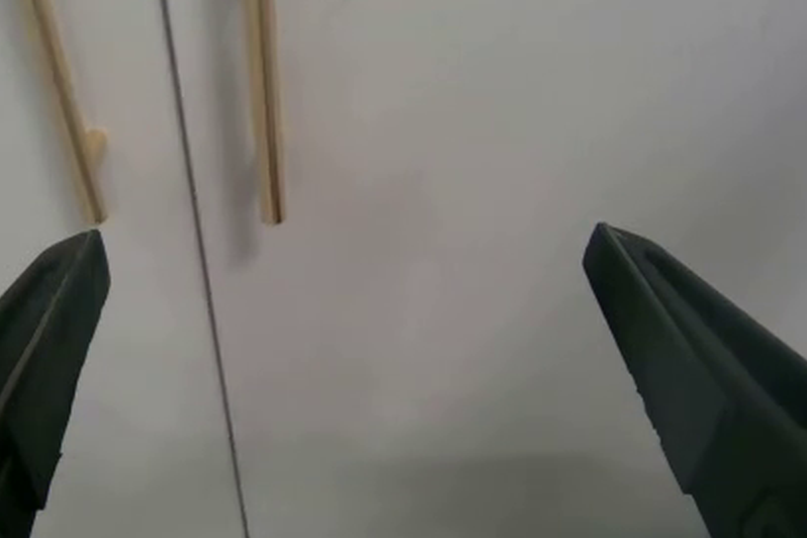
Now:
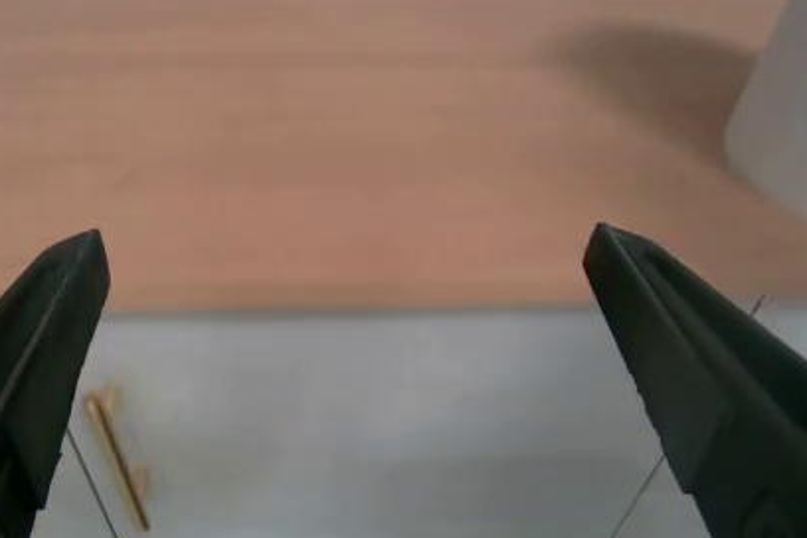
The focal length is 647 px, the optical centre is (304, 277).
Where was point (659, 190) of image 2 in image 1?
out of view
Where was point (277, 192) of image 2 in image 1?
out of view
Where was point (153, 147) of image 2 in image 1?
out of view
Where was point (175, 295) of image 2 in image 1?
out of view
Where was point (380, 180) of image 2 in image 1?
out of view
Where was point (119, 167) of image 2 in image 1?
out of view
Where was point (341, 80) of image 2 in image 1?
out of view
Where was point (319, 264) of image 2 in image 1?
out of view
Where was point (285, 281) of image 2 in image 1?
out of view
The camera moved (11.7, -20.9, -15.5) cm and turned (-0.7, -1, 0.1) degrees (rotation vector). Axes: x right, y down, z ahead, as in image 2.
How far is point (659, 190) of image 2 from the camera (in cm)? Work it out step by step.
Match in image 1: out of view, so can't triangulate
Estimated depth ≈ 34.9 cm
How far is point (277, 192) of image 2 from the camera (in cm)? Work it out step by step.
Match in image 1: out of view, so can't triangulate
Estimated depth ≈ 34.5 cm
